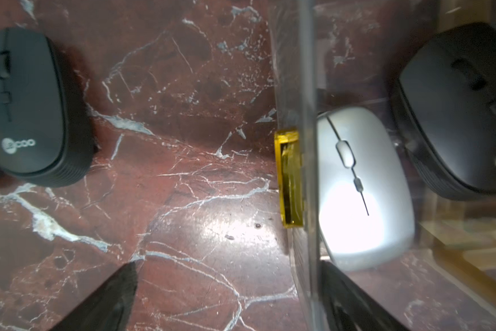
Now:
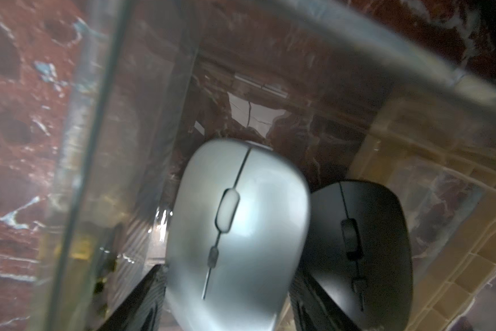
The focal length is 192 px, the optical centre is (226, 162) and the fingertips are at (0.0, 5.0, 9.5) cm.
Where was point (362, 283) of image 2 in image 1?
out of view
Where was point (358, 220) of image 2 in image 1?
[465, 57]
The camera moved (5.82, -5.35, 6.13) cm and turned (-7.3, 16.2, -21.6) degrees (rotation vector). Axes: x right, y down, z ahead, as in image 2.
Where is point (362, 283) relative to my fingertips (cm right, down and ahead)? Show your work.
Same point in image 1: out of view, so can't triangulate
Depth by eye: about 9.7 cm
Right of the camera: about 6.9 cm
Down from the camera: about 5.7 cm
From the fingertips = (right, down, depth) - fingertips = (6.9, 5.7, 9.7) - (0.0, 5.0, 9.5) = (6.9, 0.7, 0.2) cm
Between the fingers? no
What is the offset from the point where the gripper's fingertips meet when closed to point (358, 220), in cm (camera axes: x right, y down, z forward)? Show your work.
Same point in image 1: (465, 57)
Lens distortion: small, but non-square pixels can throw off triangulation
Depth by eye: about 9.6 cm
Right of the camera: about 6.6 cm
Down from the camera: about 2.7 cm
From the fingertips = (right, down, depth) - fingertips = (6.6, 2.7, 9.6) - (0.0, 5.0, 9.5) = (6.6, -2.3, 0.1) cm
Between the fingers? no
